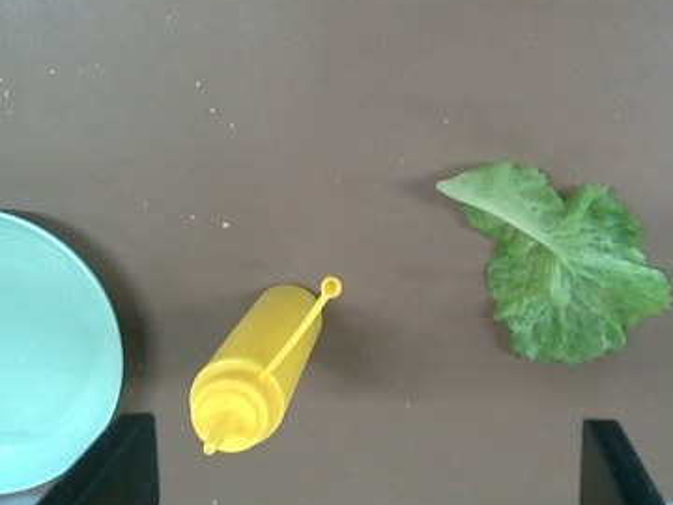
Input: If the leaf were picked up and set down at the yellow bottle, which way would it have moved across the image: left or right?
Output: left
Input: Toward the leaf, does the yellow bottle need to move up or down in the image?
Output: up
